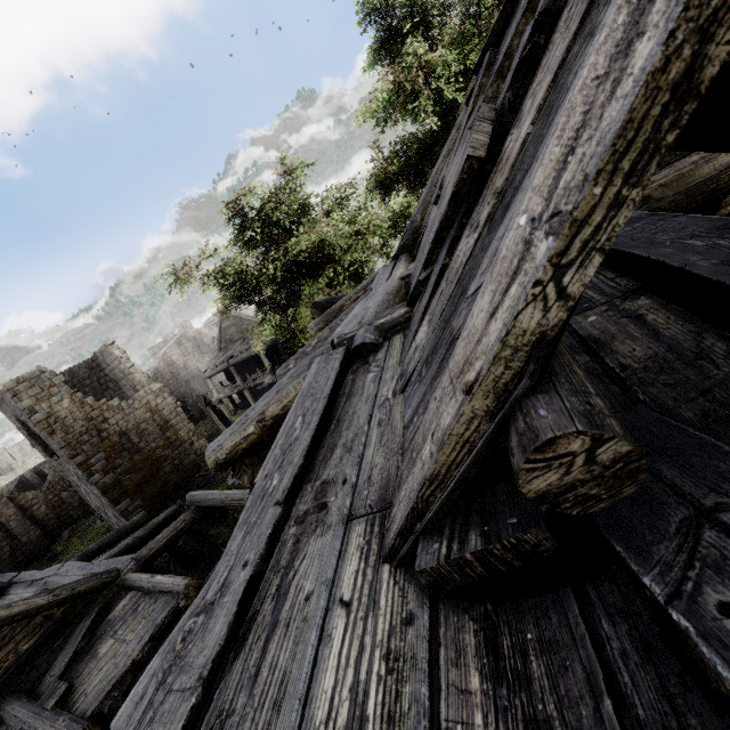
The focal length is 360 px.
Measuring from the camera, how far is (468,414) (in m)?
0.94

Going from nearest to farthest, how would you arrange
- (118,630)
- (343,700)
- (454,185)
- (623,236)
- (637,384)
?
(343,700), (637,384), (454,185), (623,236), (118,630)

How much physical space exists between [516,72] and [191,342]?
5229cm

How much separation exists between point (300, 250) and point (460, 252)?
12.4 meters

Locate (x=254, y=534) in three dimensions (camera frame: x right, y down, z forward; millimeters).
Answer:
(-541, 833, 1795)

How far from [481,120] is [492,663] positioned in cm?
233

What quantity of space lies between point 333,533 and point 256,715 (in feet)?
2.04

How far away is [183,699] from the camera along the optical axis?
1226 mm

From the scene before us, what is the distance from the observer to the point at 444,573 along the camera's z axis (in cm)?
104

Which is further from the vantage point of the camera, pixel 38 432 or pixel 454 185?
pixel 38 432

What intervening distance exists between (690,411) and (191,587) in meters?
8.59

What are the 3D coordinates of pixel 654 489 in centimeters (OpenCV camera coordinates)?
(76, 33, 96)

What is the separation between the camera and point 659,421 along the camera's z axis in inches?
46.1

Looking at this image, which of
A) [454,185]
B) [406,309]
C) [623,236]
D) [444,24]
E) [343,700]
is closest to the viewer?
[343,700]

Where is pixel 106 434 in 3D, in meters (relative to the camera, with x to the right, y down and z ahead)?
(-14.44, 3.86, 20.41)

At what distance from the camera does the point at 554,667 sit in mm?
823

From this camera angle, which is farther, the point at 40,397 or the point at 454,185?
the point at 40,397

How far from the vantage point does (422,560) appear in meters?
1.08

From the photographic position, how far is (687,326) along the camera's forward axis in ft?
4.91

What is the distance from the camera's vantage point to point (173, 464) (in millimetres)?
22484

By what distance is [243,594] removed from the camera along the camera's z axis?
150 centimetres

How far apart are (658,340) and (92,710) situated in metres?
8.57

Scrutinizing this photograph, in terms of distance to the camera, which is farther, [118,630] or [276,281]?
[276,281]
